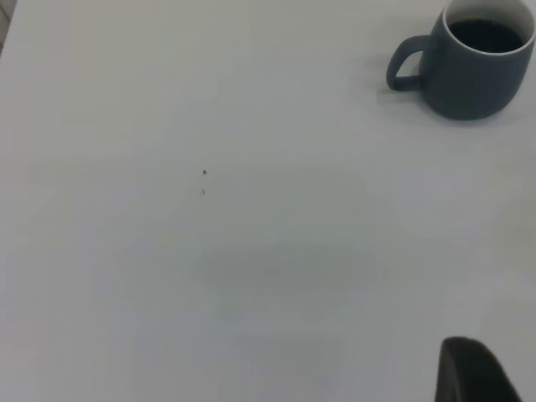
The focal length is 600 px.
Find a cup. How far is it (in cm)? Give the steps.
Position in the image: (484, 80)
Endpoints: (431, 32), (522, 78)
Size in the image = sqrt((522 - 431)^2 + (78 - 32)^2) = 102 px
Actual size ≈ 9.0 cm
Depth = focal length * actual size / size in the image = 600 * 9.0 / 102 = 52.9 cm
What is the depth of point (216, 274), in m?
0.510
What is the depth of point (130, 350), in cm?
48.1
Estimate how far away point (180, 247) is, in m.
0.522
